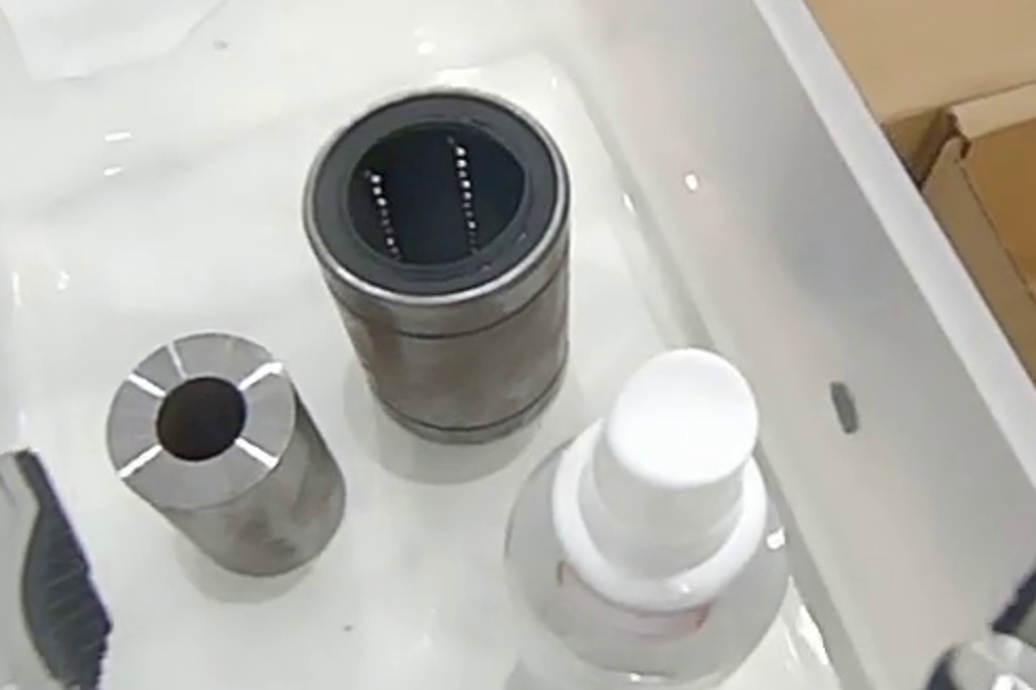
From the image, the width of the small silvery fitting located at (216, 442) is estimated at 3.5 cm.
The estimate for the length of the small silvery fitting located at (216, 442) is 5.6 cm.
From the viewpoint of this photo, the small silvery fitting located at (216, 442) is 21.4 cm away.
